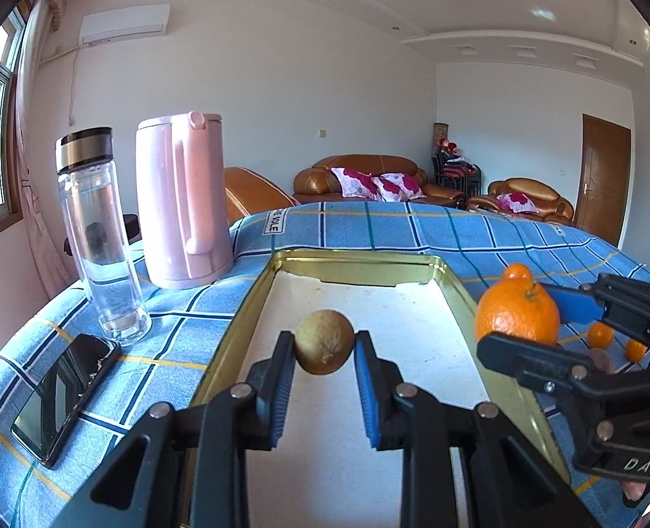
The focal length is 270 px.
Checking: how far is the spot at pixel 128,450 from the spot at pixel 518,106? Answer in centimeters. 478.3 cm
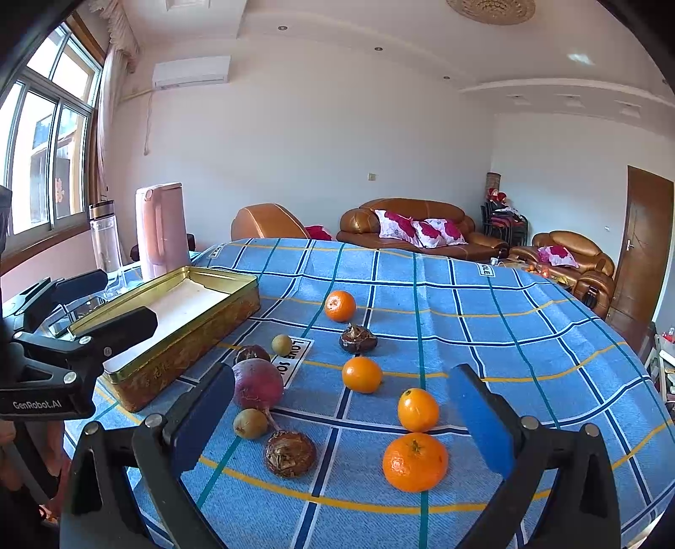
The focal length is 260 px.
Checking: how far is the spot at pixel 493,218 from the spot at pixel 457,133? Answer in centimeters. 145.0 cm
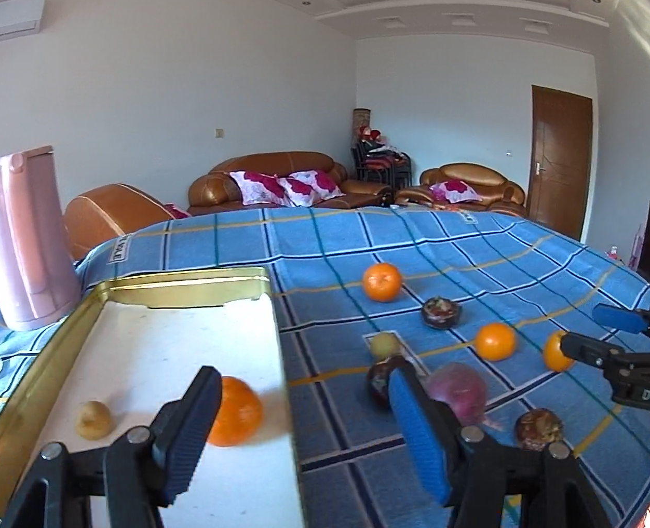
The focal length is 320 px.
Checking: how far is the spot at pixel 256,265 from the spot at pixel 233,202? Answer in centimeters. 219.4 cm
